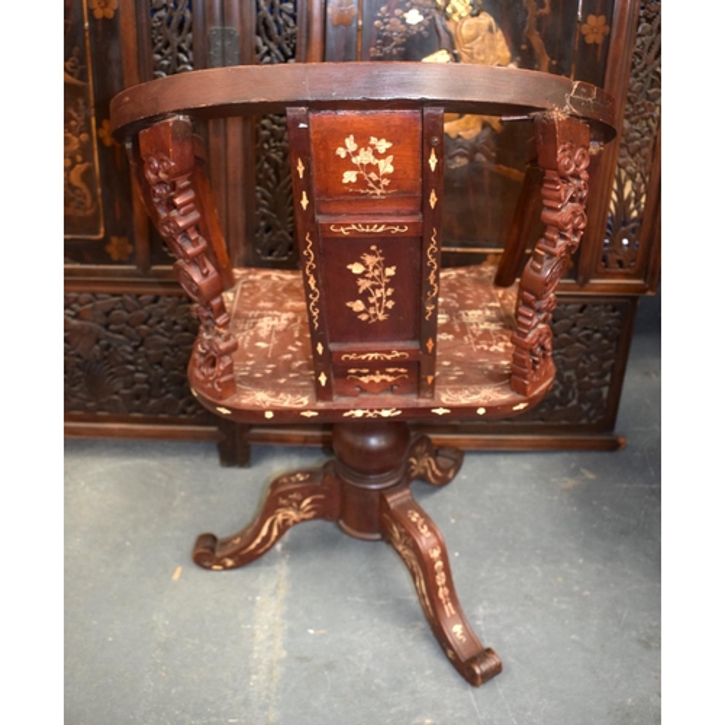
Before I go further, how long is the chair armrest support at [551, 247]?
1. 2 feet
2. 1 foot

2

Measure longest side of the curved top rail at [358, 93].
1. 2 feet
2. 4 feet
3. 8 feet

1

